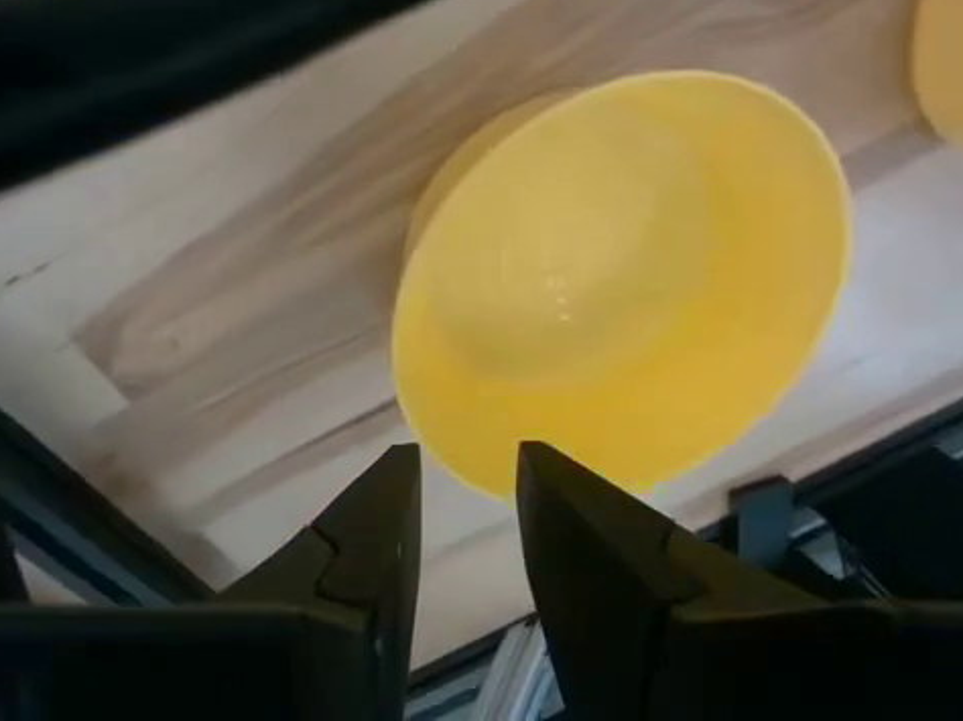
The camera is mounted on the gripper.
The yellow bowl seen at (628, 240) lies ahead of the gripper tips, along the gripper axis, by 4.0 inches.
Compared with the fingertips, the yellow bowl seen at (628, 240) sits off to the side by 2.1 inches right.
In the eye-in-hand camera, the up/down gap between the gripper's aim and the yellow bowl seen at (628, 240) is 0.9 inches up.
